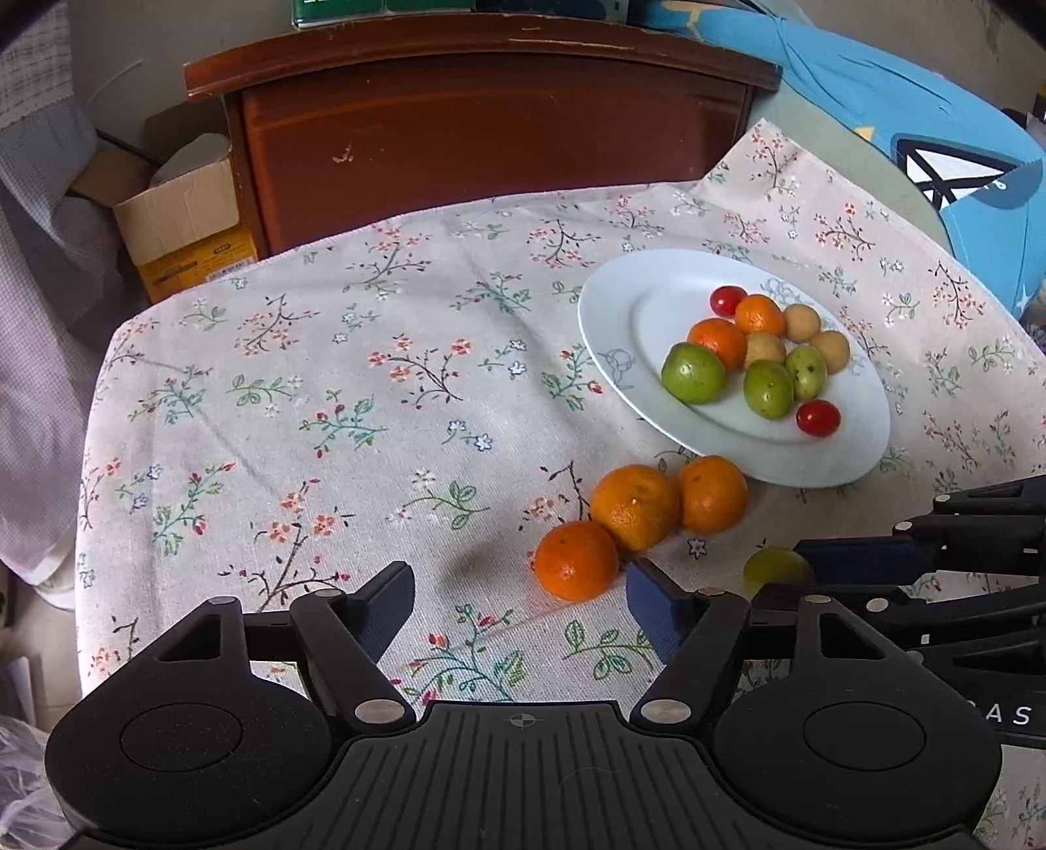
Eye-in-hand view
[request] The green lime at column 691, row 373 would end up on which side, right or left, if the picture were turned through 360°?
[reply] right
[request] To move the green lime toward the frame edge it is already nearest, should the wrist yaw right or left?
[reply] left
